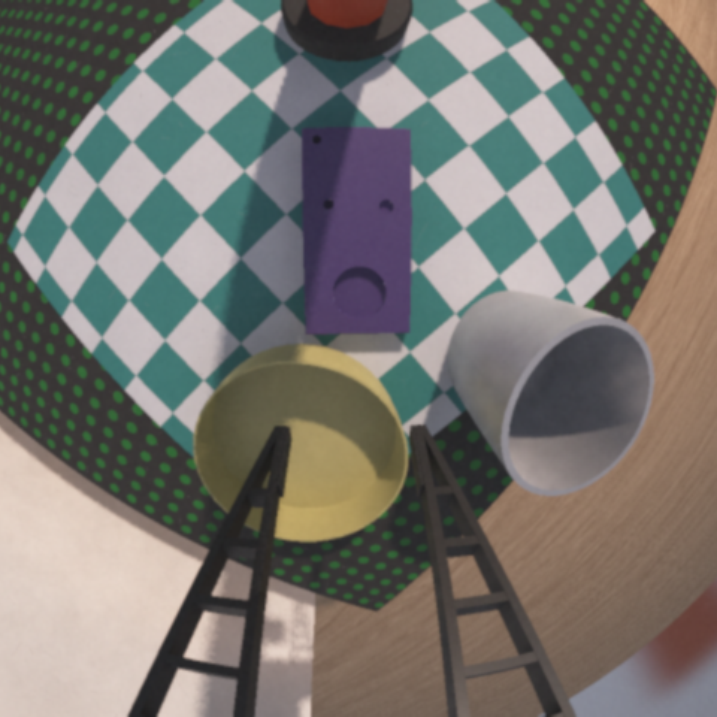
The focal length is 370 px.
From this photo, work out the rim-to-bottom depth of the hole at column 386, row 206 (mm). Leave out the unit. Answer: 4
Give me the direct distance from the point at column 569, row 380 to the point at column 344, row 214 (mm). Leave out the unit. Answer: 200
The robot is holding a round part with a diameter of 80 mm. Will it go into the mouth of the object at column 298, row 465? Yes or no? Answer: Yes.
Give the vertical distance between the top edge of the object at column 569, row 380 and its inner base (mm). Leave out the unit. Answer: 103
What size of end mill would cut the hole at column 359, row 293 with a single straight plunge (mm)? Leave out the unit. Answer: 35
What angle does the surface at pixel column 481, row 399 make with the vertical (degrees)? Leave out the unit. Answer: 1
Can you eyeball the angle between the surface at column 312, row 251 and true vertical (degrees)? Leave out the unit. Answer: 90
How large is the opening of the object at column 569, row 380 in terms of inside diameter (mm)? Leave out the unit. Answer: 95
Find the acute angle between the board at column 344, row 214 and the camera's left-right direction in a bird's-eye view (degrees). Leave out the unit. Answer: 90
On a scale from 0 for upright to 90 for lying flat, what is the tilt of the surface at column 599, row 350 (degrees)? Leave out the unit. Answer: 1
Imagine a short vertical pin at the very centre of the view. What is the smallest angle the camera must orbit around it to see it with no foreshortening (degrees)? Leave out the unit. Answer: 72
